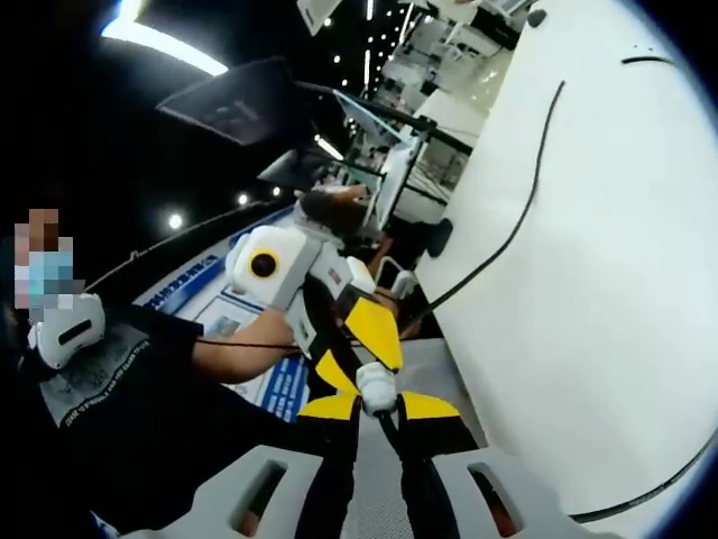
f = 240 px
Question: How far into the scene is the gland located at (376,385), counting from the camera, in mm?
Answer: 114 mm

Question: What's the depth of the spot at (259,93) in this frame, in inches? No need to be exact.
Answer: 17 in

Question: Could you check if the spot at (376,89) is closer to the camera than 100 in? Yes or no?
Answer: no

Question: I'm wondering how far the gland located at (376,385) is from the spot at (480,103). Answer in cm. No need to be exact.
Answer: 339 cm

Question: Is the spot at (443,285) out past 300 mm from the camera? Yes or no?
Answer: yes

